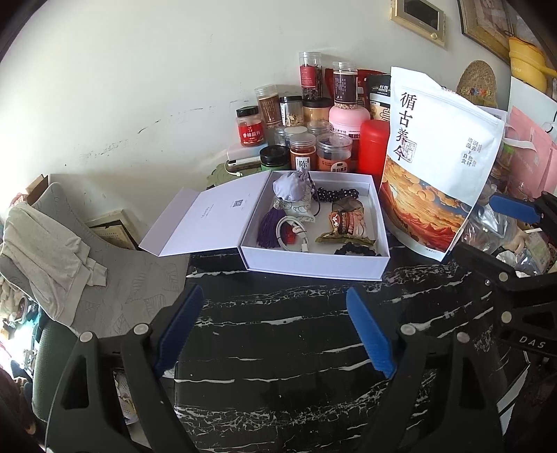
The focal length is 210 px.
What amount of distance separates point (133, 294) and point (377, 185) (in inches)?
34.06

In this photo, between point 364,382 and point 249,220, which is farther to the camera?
point 249,220

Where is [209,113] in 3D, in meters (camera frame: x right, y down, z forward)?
(-0.192, -0.323, 0.541)

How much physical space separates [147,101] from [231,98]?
0.265 metres

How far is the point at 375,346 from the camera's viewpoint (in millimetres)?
71

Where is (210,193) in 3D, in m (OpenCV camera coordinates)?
(-0.162, -0.077, 0.520)

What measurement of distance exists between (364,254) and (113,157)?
32.14 inches

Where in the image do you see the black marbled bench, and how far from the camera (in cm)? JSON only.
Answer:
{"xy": [278, 348], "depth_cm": 25.7}

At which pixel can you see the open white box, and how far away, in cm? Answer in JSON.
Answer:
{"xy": [313, 268], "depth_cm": 31.9}

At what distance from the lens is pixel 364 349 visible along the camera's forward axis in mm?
237

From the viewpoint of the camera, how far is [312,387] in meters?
0.210

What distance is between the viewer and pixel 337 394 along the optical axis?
0.198 meters

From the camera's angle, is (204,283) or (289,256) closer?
(289,256)

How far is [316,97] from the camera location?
1.612ft

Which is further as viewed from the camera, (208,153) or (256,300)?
(208,153)

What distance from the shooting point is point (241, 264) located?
14.48 inches

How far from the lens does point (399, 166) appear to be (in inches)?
12.10

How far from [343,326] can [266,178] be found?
321 millimetres

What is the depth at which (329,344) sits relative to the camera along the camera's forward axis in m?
0.251

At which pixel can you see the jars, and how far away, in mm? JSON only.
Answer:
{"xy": [313, 139], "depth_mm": 444}
